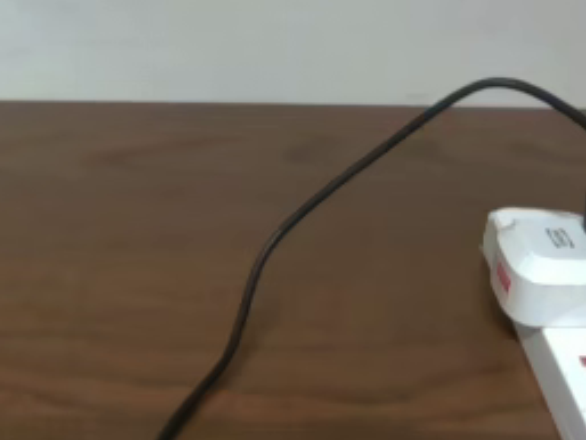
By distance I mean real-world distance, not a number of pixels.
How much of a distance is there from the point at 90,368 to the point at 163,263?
8.8cm

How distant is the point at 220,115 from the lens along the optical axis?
589 millimetres

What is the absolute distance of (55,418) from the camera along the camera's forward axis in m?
0.313

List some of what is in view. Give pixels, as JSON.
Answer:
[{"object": "cable", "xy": [242, 304]}]

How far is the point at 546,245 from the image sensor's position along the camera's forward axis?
13.67 inches

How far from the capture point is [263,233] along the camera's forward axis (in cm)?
44.2

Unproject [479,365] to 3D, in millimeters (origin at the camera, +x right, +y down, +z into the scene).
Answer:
(85, 67, 350)

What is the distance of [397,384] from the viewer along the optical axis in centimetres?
33.8

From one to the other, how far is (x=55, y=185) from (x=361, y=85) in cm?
26.5

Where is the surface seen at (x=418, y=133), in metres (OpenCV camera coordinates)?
(0.093, -0.065, 0.565)

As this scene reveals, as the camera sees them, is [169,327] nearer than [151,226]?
Yes

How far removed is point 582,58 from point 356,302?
0.343 meters

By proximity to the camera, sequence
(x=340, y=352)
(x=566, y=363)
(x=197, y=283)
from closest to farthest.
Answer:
(x=566, y=363) < (x=340, y=352) < (x=197, y=283)

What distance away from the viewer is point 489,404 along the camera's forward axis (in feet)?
1.082

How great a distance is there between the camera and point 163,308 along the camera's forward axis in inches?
14.95

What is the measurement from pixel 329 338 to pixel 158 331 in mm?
84

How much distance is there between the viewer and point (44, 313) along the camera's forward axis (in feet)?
1.224

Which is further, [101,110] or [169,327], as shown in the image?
[101,110]
